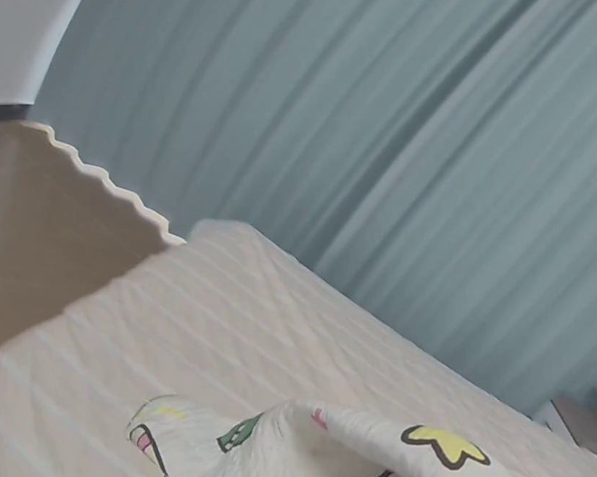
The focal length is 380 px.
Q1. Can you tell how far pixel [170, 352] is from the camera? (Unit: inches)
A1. The camera is 27.8 inches from pixel [170, 352].

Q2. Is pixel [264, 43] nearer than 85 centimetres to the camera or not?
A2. No.

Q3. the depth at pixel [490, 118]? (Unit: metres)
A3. Estimated at 1.221 metres.

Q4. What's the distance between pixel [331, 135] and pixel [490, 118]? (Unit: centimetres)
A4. About 58.8 centimetres.

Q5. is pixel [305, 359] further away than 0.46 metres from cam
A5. Yes.

